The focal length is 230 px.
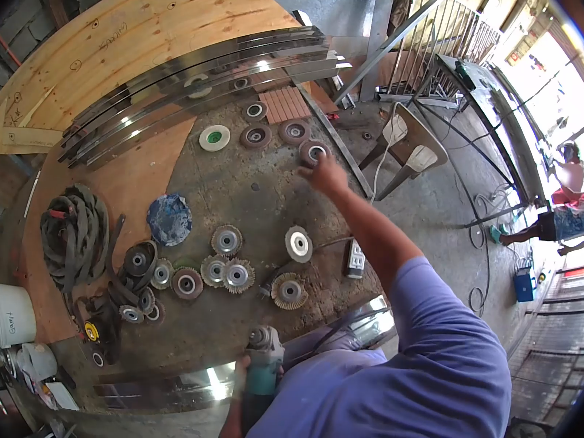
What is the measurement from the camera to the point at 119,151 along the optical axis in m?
0.600

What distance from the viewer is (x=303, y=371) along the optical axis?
0.372 meters

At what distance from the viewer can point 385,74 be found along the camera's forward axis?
60.86 inches

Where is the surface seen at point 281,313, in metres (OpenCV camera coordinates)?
(-0.025, 0.241, 0.538)

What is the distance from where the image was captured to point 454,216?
1.518m

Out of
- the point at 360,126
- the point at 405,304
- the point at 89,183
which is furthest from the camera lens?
the point at 360,126

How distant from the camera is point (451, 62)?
1087mm

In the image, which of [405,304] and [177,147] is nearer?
[405,304]

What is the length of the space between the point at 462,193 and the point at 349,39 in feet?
5.205

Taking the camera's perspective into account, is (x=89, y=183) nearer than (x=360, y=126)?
Yes

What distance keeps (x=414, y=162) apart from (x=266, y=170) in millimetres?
963

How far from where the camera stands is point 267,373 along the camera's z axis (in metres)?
0.369

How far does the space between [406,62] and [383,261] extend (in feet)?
6.828

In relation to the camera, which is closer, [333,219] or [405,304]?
[405,304]

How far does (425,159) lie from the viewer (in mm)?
1188

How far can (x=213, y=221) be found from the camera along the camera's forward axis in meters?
0.582

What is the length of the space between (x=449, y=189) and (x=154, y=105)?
2093 millimetres

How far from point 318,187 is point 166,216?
0.415 meters

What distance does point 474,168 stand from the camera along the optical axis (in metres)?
1.685

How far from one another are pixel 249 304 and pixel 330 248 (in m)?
0.261

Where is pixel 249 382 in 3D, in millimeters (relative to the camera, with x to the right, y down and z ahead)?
(-83, 336, 366)

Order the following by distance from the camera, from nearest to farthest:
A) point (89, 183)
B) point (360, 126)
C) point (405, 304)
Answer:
point (405, 304) → point (89, 183) → point (360, 126)

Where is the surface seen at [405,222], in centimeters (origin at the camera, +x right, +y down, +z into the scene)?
(81.0, 2.2, 146.2)
